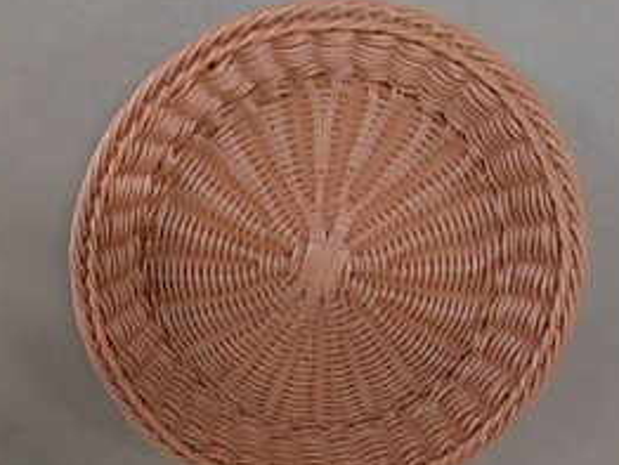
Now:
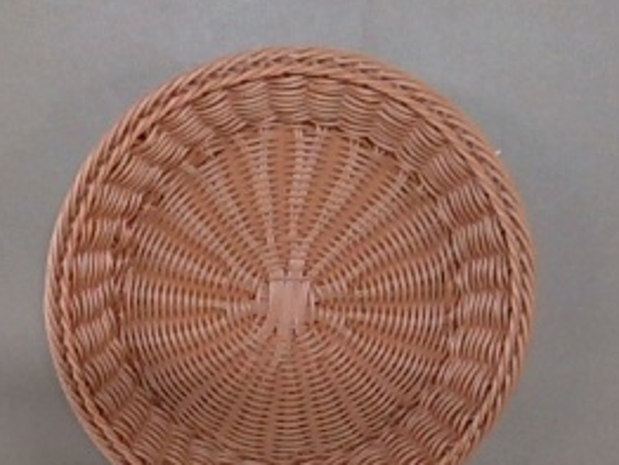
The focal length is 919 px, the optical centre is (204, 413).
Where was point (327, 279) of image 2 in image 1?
[367, 251]
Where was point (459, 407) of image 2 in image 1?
[471, 408]
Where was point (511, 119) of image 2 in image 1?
[592, 124]
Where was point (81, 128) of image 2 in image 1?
[144, 37]
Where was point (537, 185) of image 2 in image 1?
[600, 198]
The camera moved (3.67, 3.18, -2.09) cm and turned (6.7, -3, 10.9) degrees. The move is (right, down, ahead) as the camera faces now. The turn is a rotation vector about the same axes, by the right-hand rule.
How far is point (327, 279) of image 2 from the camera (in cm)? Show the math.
Match in image 1: (367, 251)
Lens distortion: small
With the camera's turn undone = (367, 251) rotated by (-6.7, 3, -10.9) degrees = (391, 326)
Disparity in x = 391 - 327 = 64 px
Pixels from centre = 391 - 204 = 187 px
Depth = (focal length * move right - pixels from centre * move ahead) / disparity = (919 * 3.67 - 187 * (-2.09)) / 64 = (3372.73 - (-390.83)) / 64 = 3763.56 / 64 = 58.8 cm
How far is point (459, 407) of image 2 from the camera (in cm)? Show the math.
Match in image 1: (471, 408)
Lens distortion: small
With the camera's turn undone = (471, 408) rotated by (-6.7, 3, -10.9) degrees = (529, 460)
Disparity in x = 529 - 459 = 70 px
Pixels from centre = 529 - 204 = 325 px
Depth = (focal length * move right - pixels from centre * move ahead) / disparity = (919 * 3.67 - 325 * (-2.09)) / 70 = (3372.73 - (-679.25)) / 70 = 4051.98 / 70 = 57.9 cm
